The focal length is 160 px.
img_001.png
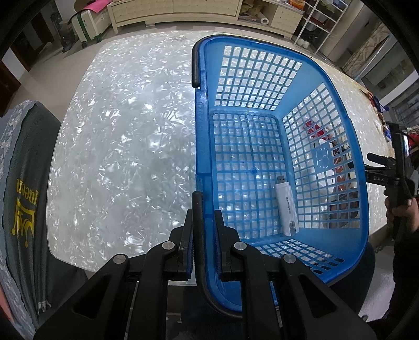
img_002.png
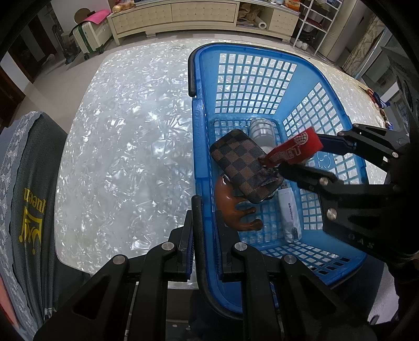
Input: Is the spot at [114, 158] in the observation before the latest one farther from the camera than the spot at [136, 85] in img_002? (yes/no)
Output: No
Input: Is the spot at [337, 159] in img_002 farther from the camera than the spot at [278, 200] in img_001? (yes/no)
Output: No
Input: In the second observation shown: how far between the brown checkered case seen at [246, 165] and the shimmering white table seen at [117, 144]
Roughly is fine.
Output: 9 inches
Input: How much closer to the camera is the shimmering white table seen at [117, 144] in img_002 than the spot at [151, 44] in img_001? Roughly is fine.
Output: 2 inches
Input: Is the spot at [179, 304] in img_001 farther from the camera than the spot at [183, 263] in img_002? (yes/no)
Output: Yes
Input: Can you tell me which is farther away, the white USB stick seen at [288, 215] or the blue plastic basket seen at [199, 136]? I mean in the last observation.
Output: The white USB stick
